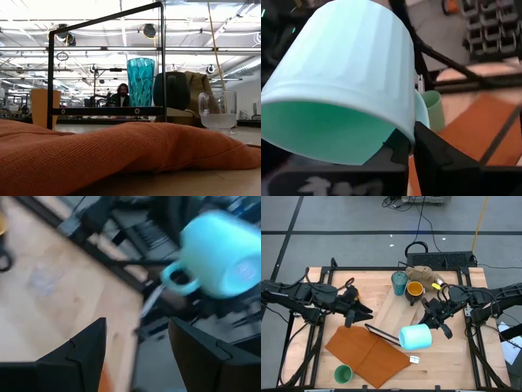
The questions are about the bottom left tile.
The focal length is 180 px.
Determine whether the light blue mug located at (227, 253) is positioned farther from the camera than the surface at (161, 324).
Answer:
No
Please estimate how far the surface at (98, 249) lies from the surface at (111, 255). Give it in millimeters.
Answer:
Approximately 80 mm
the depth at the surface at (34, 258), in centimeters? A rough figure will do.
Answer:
Approximately 52 cm
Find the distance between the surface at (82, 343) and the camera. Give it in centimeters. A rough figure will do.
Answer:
Approximately 7 cm
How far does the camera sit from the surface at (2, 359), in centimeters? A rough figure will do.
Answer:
Approximately 31 cm
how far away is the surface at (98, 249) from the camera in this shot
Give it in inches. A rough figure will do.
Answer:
Approximately 29 in
